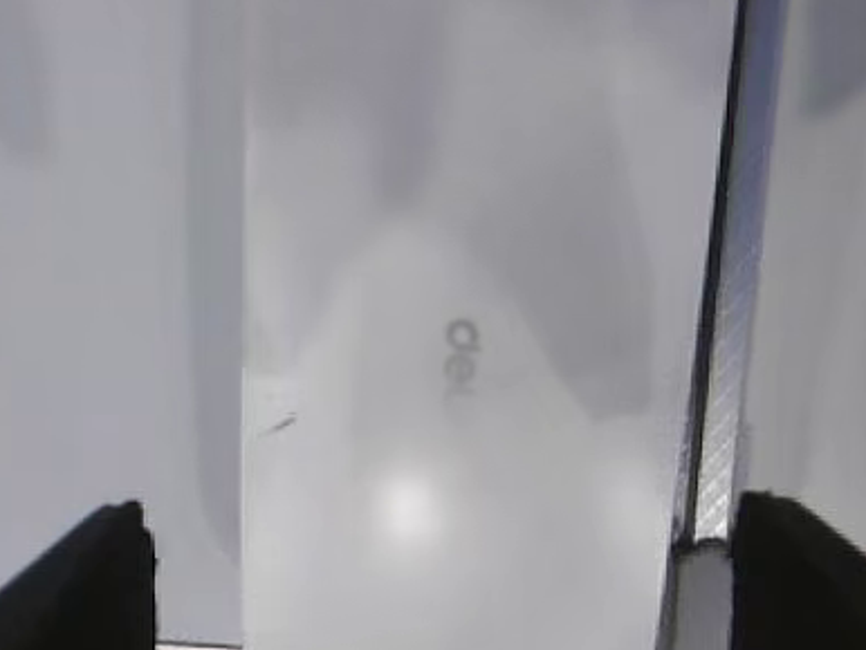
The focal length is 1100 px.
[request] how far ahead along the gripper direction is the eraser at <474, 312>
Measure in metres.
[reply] 0.045 metres
